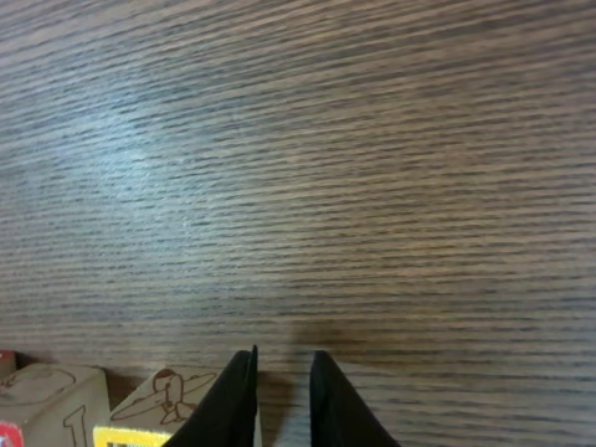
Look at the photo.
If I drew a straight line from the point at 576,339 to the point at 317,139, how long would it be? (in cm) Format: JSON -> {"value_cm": 7.4}
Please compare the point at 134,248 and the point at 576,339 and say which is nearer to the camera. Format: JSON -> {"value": "point at 576,339"}
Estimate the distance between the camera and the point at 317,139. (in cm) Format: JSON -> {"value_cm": 9.9}
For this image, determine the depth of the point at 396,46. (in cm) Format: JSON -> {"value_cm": 9.2}
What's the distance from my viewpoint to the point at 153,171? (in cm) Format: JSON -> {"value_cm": 11.1}
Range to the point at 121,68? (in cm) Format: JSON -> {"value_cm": 11.0}
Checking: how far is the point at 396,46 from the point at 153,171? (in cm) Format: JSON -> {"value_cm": 7.1}
